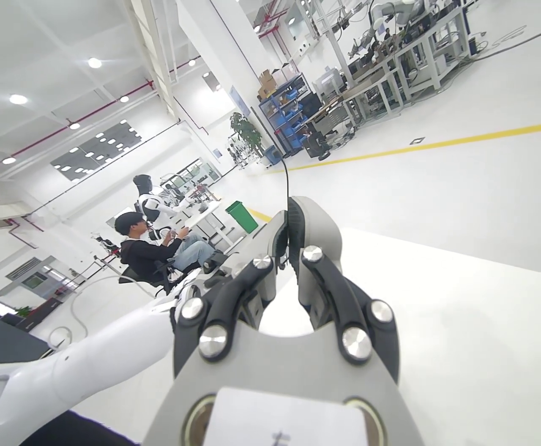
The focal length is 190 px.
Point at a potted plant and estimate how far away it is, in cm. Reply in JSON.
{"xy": [245, 129], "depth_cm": 516.4}
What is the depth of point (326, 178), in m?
2.730
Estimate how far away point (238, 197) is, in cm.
442.8
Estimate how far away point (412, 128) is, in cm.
241.4
